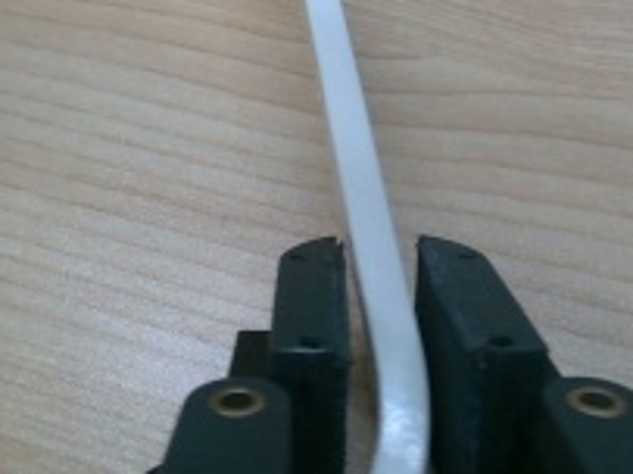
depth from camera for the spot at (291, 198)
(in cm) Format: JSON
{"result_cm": 14}
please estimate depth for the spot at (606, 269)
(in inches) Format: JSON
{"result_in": 5}
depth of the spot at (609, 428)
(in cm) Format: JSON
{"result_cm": 6}
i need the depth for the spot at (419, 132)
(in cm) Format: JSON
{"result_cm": 14}
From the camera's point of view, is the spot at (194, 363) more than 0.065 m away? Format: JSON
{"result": true}
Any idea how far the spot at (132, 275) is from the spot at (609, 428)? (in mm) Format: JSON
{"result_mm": 92}
